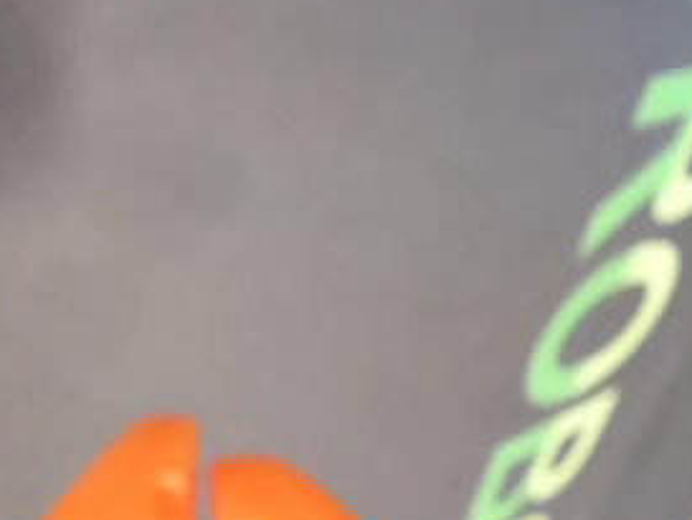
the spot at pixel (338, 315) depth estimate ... 13.0 in
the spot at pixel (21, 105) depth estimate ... 6.8 in
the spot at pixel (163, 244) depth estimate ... 9.3 in
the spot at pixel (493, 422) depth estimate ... 19.8 in
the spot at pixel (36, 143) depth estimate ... 7.2 in
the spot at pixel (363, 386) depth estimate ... 14.9 in
